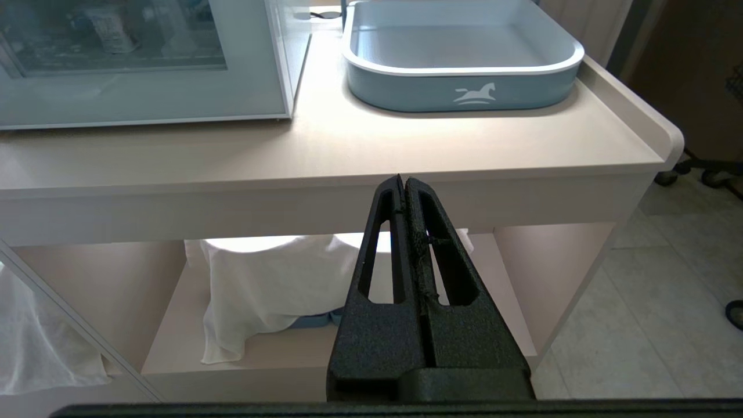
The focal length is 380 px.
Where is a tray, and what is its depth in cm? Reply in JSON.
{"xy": [442, 54], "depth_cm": 65.8}
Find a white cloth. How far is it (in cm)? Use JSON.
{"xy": [50, 359], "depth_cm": 74.2}
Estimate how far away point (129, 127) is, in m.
0.496
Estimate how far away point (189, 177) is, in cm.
41.9
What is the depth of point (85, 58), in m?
0.431
